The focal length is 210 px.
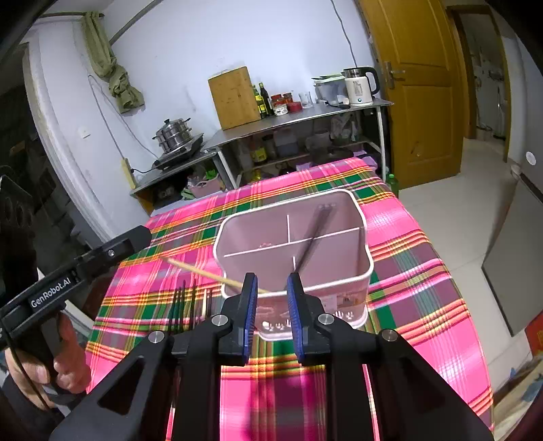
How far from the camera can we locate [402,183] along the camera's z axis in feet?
4.504

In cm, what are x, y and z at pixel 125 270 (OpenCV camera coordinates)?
(-42.1, 12.2, 49.1)

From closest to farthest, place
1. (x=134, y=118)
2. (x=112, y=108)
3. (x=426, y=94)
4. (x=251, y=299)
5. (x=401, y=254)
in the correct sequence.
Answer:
1. (x=251, y=299)
2. (x=401, y=254)
3. (x=426, y=94)
4. (x=112, y=108)
5. (x=134, y=118)

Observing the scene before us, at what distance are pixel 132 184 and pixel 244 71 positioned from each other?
1142 mm

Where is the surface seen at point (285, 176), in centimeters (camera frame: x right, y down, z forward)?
(4.3, -15.1, 59.9)

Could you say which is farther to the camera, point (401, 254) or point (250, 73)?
point (250, 73)

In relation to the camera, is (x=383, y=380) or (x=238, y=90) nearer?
(x=383, y=380)

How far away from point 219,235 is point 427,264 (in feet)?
0.962

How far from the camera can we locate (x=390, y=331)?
6.6cm

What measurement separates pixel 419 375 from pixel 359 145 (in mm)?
1635

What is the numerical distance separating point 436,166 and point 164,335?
1939mm

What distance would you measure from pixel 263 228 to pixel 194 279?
0.213m

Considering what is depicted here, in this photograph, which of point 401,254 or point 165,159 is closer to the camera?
point 401,254

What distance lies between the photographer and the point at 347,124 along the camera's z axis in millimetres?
1332

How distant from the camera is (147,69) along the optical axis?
1.095 meters

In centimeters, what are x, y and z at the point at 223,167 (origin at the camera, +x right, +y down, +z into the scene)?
(-29.3, -37.5, 124.0)

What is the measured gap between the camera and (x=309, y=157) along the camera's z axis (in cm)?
145.8

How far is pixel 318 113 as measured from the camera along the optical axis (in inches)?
41.46

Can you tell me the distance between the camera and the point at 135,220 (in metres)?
1.311

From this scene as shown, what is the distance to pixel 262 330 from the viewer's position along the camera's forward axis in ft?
0.802

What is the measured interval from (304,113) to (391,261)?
1.157 metres

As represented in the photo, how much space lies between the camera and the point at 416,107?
3.244 feet

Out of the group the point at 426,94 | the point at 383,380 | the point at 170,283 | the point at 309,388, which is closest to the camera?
the point at 383,380
